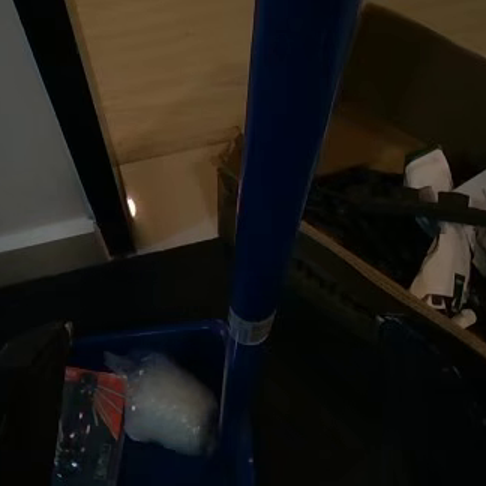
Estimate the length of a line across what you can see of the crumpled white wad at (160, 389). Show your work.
Physical span ~ 8.7 cm
Edge pixels: (160, 354), (160, 446)
Apparent span = 446 - 354 = 92 px
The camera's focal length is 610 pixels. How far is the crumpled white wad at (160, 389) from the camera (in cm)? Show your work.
Distance from the camera = focal length * physical span / apparent span = 610 * 8.7 / 92 = 57.7 cm
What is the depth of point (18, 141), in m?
0.526
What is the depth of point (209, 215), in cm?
75.0
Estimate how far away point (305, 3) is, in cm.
9.7
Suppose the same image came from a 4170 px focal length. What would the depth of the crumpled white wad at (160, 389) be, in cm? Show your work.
Distance from the camera = focal length * physical span / apparent span = 4170 * 8.7 / 92 = 394.3 cm
